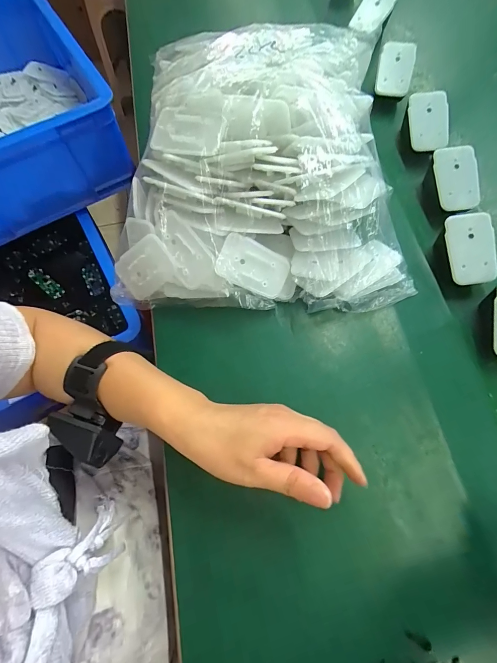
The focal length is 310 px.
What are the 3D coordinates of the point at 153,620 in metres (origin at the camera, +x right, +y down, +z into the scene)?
(-0.086, 0.262, 0.285)

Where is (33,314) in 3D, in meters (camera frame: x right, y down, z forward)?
(-0.202, -0.016, 0.295)

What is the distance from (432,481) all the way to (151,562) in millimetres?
273

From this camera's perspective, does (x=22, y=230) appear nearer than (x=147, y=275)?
No

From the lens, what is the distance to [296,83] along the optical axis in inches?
10.68

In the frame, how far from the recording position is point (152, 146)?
11.18 inches

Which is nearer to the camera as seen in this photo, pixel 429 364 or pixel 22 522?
pixel 22 522

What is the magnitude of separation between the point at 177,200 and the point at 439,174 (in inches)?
10.81

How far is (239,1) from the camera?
2.072 feet

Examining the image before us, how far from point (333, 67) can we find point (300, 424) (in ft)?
1.094

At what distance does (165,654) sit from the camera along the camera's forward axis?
11.48 inches

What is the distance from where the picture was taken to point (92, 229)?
0.532 meters

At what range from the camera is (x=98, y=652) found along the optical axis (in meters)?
0.246

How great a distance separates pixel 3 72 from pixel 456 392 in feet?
2.730

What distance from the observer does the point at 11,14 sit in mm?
476

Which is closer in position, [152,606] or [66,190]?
[152,606]

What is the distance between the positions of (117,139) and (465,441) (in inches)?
22.32

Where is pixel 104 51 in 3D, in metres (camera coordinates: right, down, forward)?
(-0.540, -1.053, 1.184)

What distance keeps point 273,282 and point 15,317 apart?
0.229 meters

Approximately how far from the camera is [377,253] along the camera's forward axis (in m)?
0.302

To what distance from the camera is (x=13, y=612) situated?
6.98 inches

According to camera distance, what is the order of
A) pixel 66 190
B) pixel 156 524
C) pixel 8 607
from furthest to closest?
pixel 66 190, pixel 156 524, pixel 8 607

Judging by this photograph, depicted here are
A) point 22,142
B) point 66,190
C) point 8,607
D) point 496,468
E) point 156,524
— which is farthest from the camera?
point 66,190
